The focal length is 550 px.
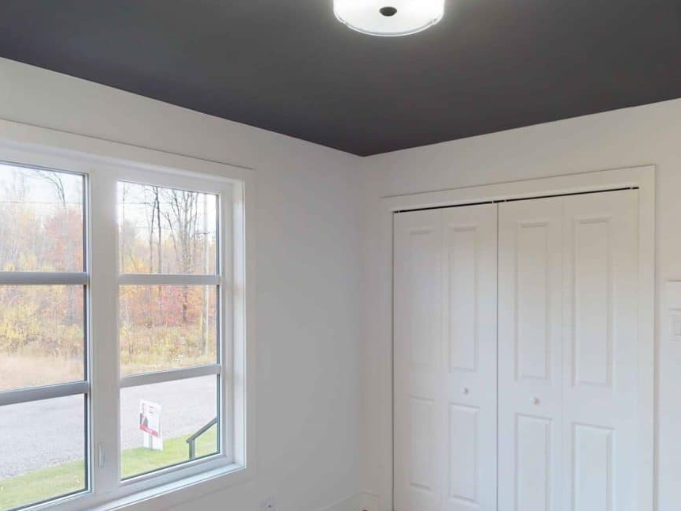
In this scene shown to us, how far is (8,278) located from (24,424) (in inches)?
24.5

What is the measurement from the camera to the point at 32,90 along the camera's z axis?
2486 millimetres

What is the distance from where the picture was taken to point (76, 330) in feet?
8.77

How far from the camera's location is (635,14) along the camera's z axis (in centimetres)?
176

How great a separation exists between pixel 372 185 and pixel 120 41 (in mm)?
2047

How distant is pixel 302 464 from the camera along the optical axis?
3.46 meters

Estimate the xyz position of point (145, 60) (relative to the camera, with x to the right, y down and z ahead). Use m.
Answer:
(-0.77, -0.78, 2.38)

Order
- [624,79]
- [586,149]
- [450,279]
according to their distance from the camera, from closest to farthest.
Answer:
[624,79], [586,149], [450,279]

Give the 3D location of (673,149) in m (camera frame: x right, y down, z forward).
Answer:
(1.63, -0.52, 2.56)

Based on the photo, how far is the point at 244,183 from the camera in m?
3.23

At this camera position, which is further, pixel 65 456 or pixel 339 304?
pixel 339 304

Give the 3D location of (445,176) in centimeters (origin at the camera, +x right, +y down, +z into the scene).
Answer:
(69, -50, 351)

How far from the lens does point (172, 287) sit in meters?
3.02

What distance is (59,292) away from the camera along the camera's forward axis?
2.64m

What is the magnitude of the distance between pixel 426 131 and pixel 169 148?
4.67 ft

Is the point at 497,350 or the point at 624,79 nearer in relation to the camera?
the point at 624,79

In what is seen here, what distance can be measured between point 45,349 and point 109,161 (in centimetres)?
90

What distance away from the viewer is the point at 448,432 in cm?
345

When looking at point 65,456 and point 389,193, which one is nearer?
point 65,456

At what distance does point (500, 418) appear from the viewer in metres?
3.20

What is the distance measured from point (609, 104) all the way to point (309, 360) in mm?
2276

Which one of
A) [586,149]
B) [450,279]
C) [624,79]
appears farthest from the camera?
[450,279]

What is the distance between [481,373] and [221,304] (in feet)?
5.27
